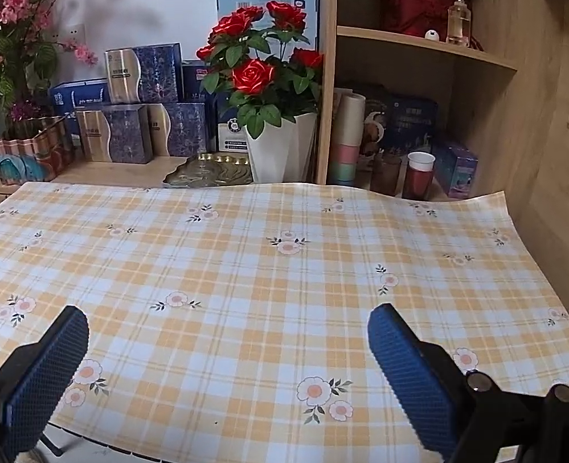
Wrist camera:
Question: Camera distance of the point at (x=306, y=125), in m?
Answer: Approximately 0.722 m.

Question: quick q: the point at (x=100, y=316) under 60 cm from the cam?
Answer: Yes.

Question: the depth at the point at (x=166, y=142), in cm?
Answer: Approximately 94.7 cm.

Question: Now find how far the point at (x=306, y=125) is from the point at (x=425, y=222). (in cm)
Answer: Approximately 32.4 cm.

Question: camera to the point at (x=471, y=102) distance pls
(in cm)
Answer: Approximately 80.0 cm.

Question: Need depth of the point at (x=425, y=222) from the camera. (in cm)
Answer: Approximately 69.2 cm.

